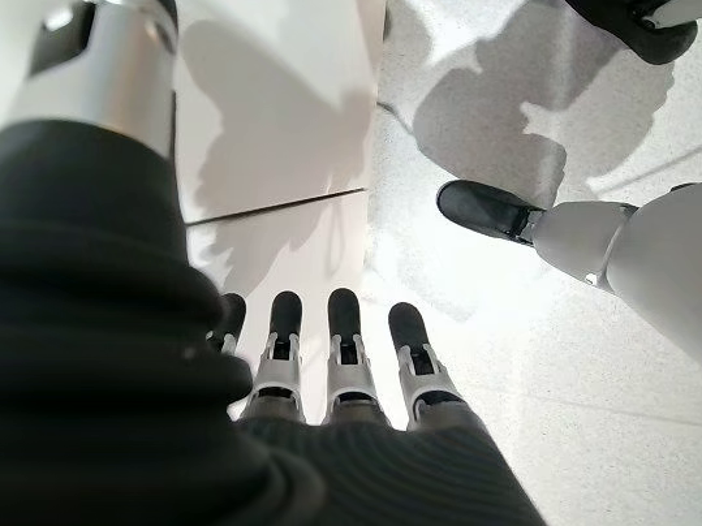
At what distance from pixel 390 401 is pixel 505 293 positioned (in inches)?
9.26

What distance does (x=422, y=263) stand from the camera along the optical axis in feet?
2.004

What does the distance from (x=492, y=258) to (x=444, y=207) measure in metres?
0.098

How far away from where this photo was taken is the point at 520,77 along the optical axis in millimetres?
550

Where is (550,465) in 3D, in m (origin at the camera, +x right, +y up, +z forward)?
(0.272, -0.279, 0.645)

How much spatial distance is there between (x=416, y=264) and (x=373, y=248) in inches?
2.61

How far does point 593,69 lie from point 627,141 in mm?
101

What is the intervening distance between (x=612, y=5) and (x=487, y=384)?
1.658 ft

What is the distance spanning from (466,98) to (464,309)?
0.296 metres

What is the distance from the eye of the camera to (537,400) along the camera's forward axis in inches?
24.84

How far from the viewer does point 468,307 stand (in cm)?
61.8

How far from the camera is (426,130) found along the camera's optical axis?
0.572 m

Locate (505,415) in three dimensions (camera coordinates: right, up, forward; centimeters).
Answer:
(21.4, -21.4, 63.8)

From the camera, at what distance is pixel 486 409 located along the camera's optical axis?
0.640 meters

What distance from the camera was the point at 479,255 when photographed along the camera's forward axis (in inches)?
23.70

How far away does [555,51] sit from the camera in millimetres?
541

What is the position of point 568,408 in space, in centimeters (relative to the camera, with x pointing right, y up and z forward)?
(29.2, -19.5, 62.9)

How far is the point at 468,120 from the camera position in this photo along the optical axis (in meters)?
0.565
